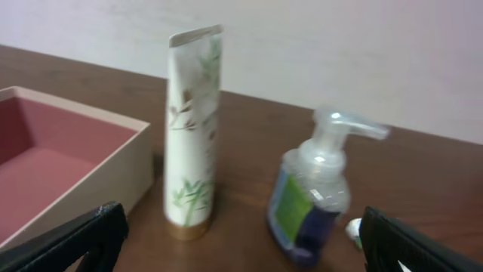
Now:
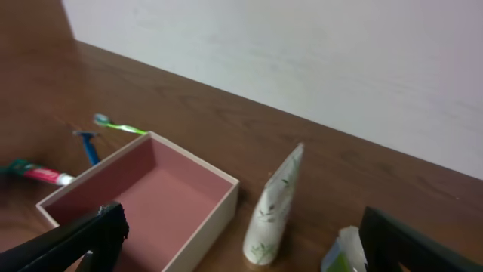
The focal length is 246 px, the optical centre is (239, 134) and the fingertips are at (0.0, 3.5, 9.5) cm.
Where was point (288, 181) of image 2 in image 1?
[206, 63]
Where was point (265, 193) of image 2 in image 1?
[170, 61]
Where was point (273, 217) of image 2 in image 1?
[192, 120]
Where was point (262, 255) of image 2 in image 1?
[190, 206]
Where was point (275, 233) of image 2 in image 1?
[202, 159]
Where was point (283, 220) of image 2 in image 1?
[209, 138]
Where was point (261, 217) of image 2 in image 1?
[174, 121]
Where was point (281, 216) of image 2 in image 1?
[205, 128]
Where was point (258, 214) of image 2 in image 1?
[169, 116]
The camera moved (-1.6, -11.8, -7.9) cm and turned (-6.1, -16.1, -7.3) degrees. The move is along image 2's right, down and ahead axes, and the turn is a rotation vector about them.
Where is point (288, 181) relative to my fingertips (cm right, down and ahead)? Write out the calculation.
Match in image 1: (206, 63)
Lens distortion: small
With the camera's turn undone = (206, 63) rotated by (6.1, 16.1, 7.3) degrees = (287, 34)
Disparity in y = 34 - 181 = -147 px
Pixels from centre = 34 - 134 = -100 px
Depth = (focal length * move down - pixels from centre * move ahead) / disparity = (246 * (-11.8) - (-100) * (-7.9)) / (-147) = (-2902.8 - 790) / (-147) = -3692.8 / (-147) = 25.1 cm
Right of the camera = (x - centre x) * depth / focal length = (288 - 239) * 25.1 / 246 = 5.0 cm
Down from the camera = (y - centre y) * depth / focal length = (181 - 134) * 25.1 / 246 = 4.8 cm
Offset = (right, down, depth) - fingertips = (5.0, 4.8, 25.1) - (0.0, 3.5, 9.5) = (5.0, 1.3, 15.6) cm
If I closed now, would that point be between the fingertips? no
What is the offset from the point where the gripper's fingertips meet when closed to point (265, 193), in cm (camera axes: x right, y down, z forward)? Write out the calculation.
Match in image 1: (170, 61)
Lens distortion: small
With the camera's turn undone = (170, 61) rotated by (6.1, 16.1, 7.3) degrees = (251, 30)
Disparity in y = 30 - 193 = -163 px
Pixels from centre = 30 - 134 = -104 px
Depth = (focal length * move down - pixels from centre * move ahead) / disparity = (246 * (-11.8) - (-104) * (-7.9)) / (-163) = (-2902.8 - 821.6) / (-163) = -3724.4 / (-163) = 22.8 cm
Right of the camera = (x - centre x) * depth / focal length = (265 - 239) * 22.8 / 246 = 2.4 cm
Down from the camera = (y - centre y) * depth / focal length = (193 - 134) * 22.8 / 246 = 5.5 cm
Offset = (right, down, depth) - fingertips = (2.4, 5.5, 22.8) - (0.0, 3.5, 9.5) = (2.4, 2.0, 13.3) cm
If I closed now, would that point be between the fingertips? no
